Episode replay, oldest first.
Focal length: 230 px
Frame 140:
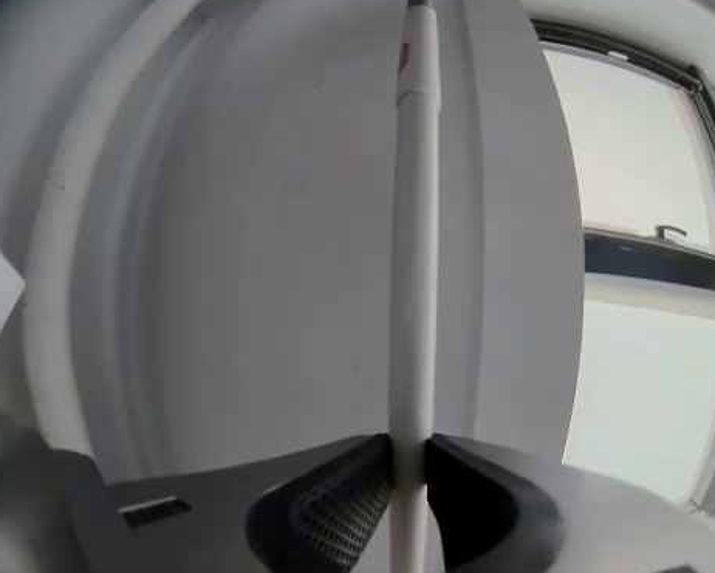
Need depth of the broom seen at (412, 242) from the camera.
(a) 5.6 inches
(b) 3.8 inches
b
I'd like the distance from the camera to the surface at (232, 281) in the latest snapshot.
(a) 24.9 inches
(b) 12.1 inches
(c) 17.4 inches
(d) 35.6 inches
b
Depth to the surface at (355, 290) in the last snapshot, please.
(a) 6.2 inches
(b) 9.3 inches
b
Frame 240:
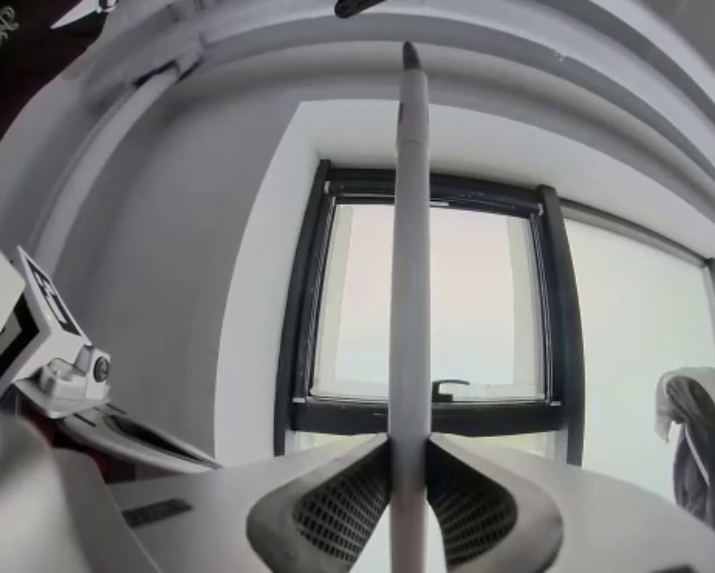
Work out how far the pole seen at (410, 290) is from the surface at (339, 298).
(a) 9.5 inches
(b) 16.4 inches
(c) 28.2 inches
c
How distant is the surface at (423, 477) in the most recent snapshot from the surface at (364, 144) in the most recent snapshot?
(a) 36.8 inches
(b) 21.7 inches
a
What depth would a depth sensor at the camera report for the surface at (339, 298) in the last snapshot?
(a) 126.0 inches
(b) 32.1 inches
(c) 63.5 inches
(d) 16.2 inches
b
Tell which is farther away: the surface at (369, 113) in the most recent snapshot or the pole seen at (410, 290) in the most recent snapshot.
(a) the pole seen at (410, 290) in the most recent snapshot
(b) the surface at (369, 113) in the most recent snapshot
b
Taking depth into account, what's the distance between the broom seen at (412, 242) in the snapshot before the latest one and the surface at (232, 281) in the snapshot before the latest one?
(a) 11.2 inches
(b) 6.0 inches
a
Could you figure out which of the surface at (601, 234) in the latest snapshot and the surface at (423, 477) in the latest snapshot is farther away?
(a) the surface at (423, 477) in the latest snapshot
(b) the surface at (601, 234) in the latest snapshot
b
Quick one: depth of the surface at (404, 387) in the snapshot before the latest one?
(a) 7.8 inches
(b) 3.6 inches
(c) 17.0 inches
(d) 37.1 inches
b
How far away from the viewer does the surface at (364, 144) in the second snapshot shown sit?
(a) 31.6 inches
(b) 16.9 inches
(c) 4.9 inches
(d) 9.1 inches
a
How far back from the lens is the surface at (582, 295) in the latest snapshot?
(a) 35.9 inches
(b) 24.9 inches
b
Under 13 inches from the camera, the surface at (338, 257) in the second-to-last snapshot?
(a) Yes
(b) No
a
